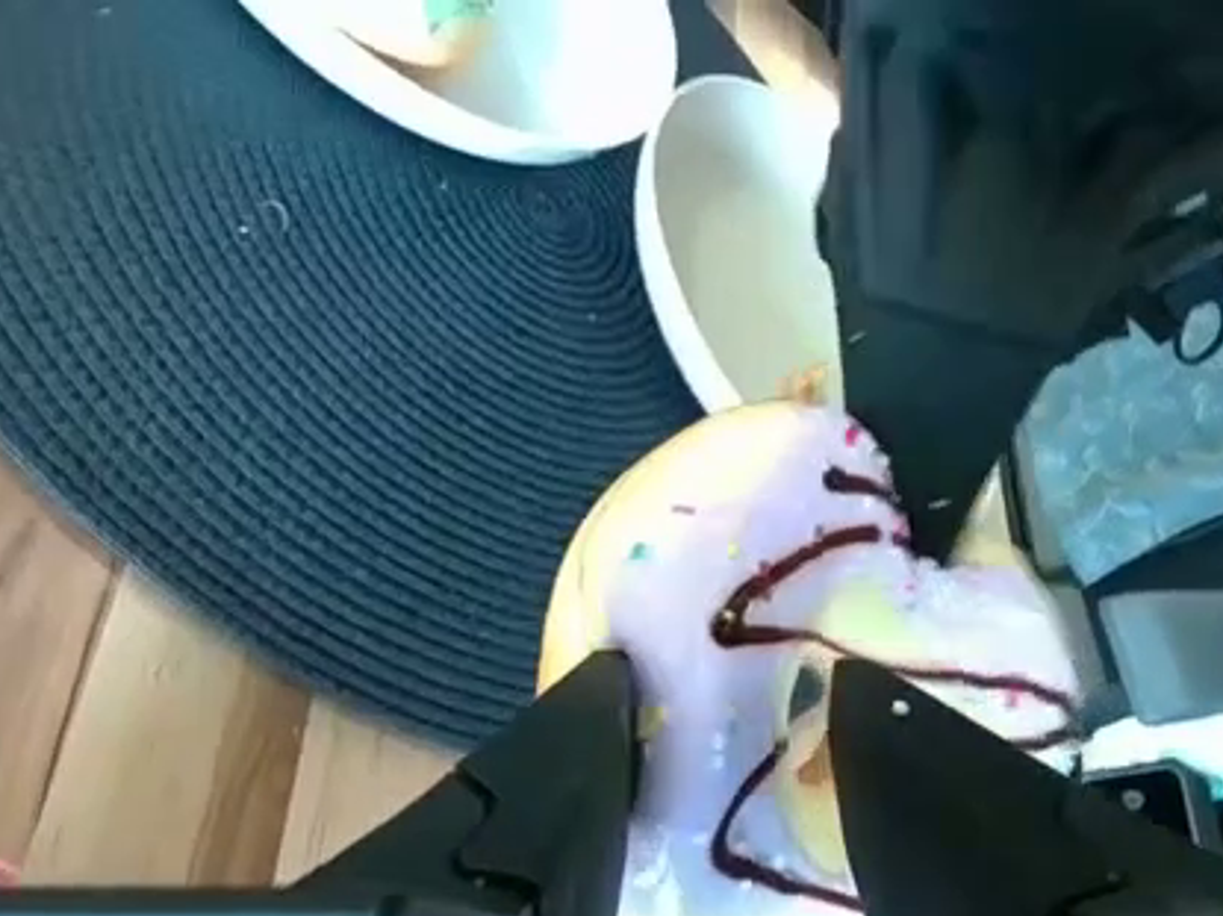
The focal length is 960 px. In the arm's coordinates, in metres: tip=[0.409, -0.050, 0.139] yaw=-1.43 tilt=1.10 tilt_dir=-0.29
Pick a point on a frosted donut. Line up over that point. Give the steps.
Frosted donut: at (747, 575)
Going straight down, the gripper lands at: (744, 710)
Error right in the image ≈ -0.003 m
Error up in the image ≈ 0.016 m
Image right, in the arm's axes = (cos(yaw), sin(yaw)) = (cos(-1.43), sin(-1.43)) = (0.140, -0.990)
Image up, in the arm's axes = (-sin(yaw), cos(yaw)) = (0.990, 0.140)
Move = error right × image right + error up × image up = -0.003 × (0.140, -0.990) + 0.016 × (0.990, 0.140) = (0.015, 0.005) m
New position = tip + move = (0.409, -0.050) + (0.015, 0.005) = (0.424, -0.045) m
Distance to move = √(0.015² + 0.005²) = 0.016 m
Lined up already (within 0.02 m)? 0.016 < 0.02, so yes
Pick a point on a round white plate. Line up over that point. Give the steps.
Round white plate: at (732, 166)
Going straight down, the gripper lands at: (744, 710)
Error right in the image ≈ 0.097 m
Error up in the image ≈ 0.300 m
Image right, in the arm's axes = (cos(yaw), sin(yaw)) = (cos(-1.43), sin(-1.43)) = (0.140, -0.990)
Image up, in the arm's axes = (-sin(yaw), cos(yaw)) = (0.990, 0.140)
Move = error right × image right + error up × image up = 0.097 × (0.140, -0.990) + 0.300 × (0.990, 0.140) = (0.311, -0.054) m
New position = tip + move = (0.409, -0.050) + (0.311, -0.054) = (0.720, -0.104) m
Distance to move = √(0.311² + (-0.054)²) = 0.316 m
Lined up already (within 0.02 m)? 0.316 ≥ 0.02, so no
